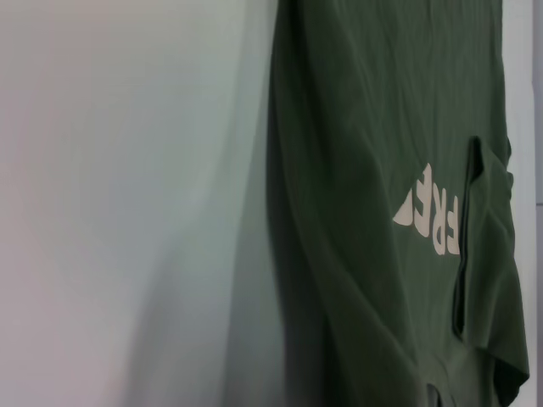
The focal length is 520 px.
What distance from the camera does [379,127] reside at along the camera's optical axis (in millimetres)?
268

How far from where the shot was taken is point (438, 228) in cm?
35.9

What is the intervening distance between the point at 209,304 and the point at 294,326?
52 millimetres

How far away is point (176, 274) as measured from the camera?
0.476ft

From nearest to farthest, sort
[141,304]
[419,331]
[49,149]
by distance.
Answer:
1. [49,149]
2. [141,304]
3. [419,331]

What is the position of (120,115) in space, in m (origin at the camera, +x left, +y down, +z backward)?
(0.036, -0.023, -0.130)

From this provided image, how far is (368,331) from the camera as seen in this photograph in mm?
194

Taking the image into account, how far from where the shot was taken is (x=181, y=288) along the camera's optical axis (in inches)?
5.78

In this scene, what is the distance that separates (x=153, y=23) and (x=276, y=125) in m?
0.06

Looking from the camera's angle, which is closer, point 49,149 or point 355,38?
point 49,149

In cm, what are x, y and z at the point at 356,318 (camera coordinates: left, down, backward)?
(-3.4, 4.2, -19.4)

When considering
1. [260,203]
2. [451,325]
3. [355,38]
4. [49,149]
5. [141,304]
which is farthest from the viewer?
[451,325]

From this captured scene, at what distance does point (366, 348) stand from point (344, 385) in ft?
0.07

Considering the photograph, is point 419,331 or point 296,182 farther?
point 419,331

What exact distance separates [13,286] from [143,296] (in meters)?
0.04

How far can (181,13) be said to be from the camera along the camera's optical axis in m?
0.15

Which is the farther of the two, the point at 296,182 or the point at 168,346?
the point at 296,182

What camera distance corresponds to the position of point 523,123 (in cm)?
76.5

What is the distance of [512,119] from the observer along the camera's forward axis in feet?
2.20

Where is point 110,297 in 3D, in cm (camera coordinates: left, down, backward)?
(3.8, 2.2, -12.6)

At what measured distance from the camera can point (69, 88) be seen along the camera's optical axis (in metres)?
0.12

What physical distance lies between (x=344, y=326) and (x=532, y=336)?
26.96 inches

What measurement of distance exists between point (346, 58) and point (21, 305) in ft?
0.47
